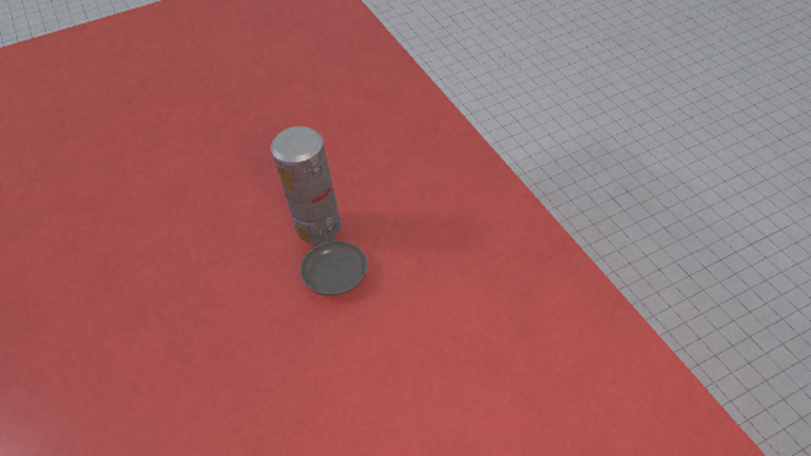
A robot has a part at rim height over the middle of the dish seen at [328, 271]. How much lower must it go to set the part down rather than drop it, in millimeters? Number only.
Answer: 11
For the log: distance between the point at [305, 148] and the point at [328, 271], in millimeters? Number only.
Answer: 141
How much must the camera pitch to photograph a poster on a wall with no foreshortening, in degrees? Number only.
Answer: 48
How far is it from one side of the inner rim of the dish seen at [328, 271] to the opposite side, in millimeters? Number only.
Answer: 71
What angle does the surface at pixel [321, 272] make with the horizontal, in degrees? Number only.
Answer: 0
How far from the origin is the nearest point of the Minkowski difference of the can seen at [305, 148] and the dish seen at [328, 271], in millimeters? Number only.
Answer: 8
